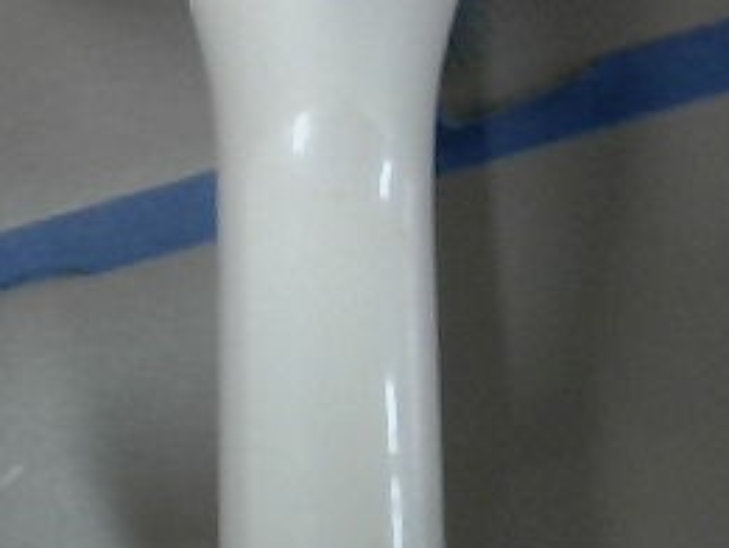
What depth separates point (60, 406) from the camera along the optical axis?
19.0 centimetres

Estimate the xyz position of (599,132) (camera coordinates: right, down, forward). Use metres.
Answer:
(0.033, -0.020, 0.189)

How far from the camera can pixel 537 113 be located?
0.19 metres

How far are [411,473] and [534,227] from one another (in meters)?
0.07

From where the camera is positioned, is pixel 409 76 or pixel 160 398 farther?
pixel 160 398

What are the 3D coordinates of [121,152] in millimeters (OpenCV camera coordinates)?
(-36, -18, 189)

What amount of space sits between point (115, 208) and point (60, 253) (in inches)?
0.42

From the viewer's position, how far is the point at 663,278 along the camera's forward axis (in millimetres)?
190

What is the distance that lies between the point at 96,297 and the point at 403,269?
7.4 centimetres

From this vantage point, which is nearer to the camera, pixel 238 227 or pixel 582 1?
pixel 238 227

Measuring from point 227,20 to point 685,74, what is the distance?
81mm

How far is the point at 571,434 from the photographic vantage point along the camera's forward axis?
0.625 feet

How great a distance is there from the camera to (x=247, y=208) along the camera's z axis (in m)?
0.13

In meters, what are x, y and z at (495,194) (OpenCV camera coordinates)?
(0.019, -0.011, 0.189)

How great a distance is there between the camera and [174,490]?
0.625ft

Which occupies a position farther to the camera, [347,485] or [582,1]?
[582,1]

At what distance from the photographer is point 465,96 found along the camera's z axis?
18.9 cm

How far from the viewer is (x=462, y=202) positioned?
7.45 inches

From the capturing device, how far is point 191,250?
189mm

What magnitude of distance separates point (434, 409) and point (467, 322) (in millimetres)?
59
